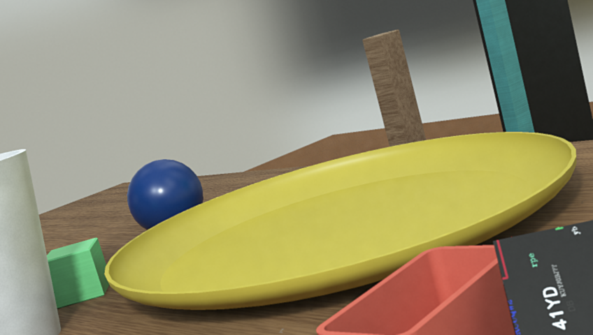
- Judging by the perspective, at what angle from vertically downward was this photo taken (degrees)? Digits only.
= 81
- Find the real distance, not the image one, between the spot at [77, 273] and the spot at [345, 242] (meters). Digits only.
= 0.165
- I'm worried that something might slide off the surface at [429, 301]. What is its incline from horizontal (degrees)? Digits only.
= 90
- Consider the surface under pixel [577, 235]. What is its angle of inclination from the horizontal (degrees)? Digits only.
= 34
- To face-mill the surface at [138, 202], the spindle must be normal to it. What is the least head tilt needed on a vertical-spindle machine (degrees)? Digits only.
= 78
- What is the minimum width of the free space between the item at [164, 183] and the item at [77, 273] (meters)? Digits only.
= 0.076
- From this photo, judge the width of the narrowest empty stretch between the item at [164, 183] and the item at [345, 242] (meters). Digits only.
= 0.022
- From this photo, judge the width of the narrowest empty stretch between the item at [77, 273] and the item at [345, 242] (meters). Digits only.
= 0.013
